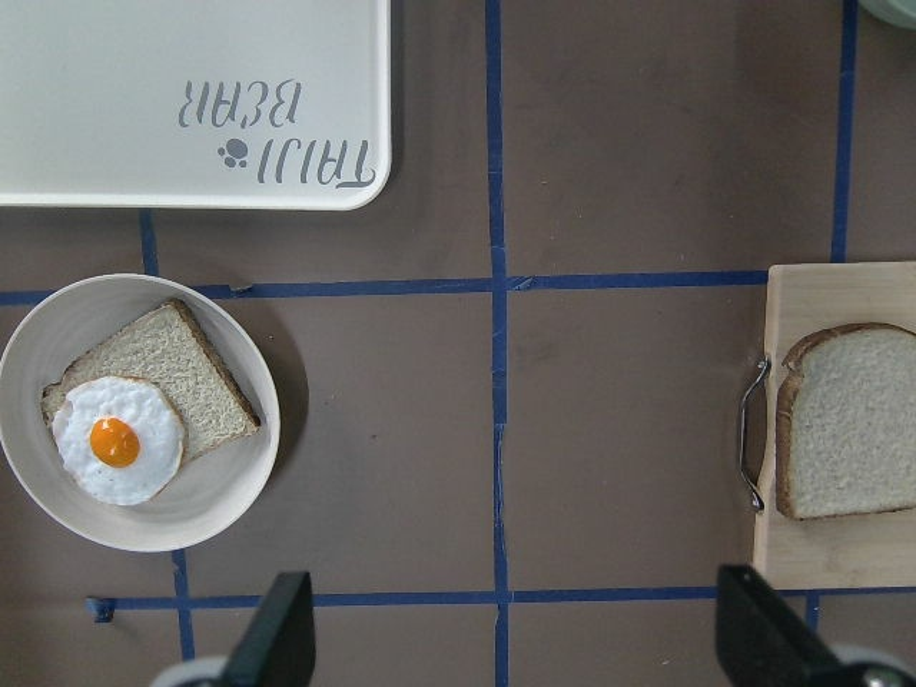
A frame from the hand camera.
What's the distance from the claw tips to the bread near (848,392)? The straight-line distance between the gripper tips and the bread near (848,392) is 38.8 centimeters.
